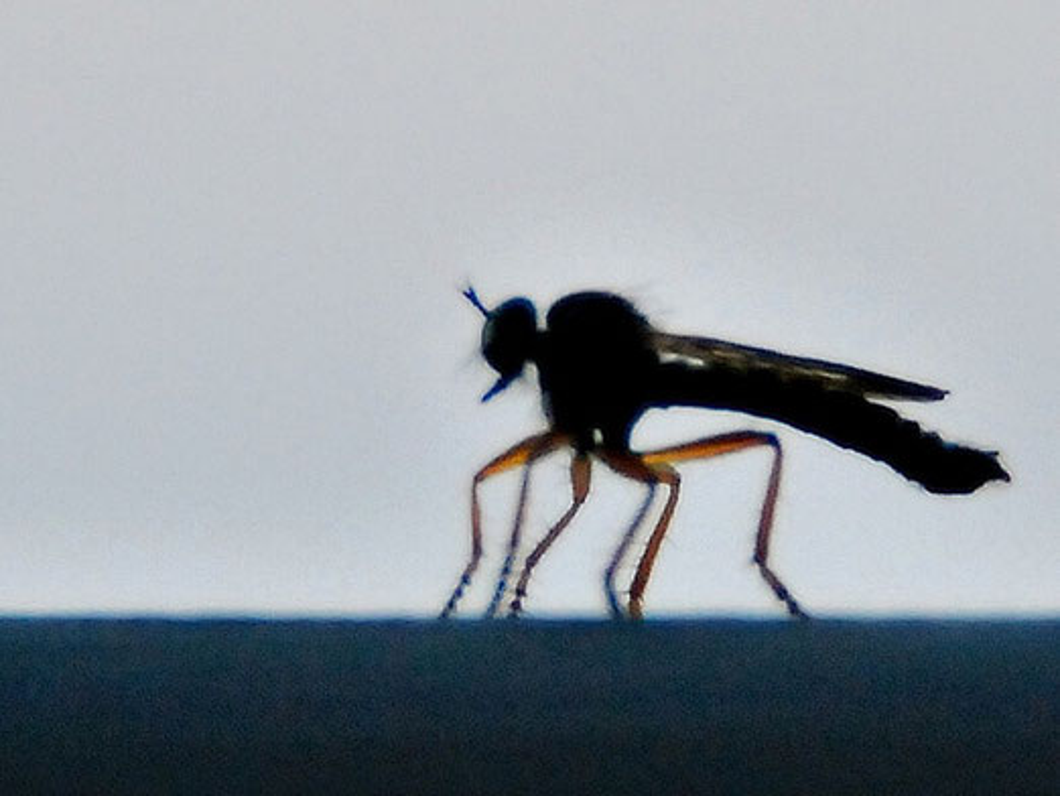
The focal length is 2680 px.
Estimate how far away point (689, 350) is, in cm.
7.4
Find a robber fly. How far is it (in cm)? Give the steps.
Position in the image: (665, 374)
Edges: (486, 399), (994, 451)
Apparent size = sqrt((994 - 486)**2 + (451 - 399)**2) = 511 px
True size ~ 1.4 cm
Distance from the camera = focal length * true size / apparent size = 2680 * 1.4 / 511 = 7.3 cm
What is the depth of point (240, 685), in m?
0.038
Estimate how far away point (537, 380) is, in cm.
7.4
